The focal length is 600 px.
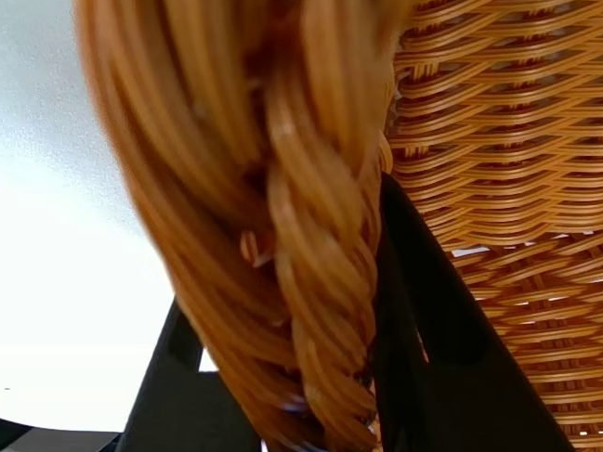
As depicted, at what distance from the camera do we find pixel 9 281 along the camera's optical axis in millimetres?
183

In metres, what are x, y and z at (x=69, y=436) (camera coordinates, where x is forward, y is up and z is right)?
(0.333, -0.119, -0.132)

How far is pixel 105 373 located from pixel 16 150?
4.56 inches

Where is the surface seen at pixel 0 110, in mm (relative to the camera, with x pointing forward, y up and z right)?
(135, 27, -71)

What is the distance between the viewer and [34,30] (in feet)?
0.396

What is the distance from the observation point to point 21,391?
0.235 meters

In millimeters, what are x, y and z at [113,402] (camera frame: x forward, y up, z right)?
(250, -75, -80)

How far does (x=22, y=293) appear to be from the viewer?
0.187 m

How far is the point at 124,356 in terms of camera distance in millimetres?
223

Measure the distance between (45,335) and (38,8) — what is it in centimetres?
12.8

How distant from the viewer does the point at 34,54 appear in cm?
12.5

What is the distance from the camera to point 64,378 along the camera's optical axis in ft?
0.754

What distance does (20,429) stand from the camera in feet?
1.021

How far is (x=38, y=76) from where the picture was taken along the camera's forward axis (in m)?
0.129

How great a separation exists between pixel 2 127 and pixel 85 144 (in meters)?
0.020
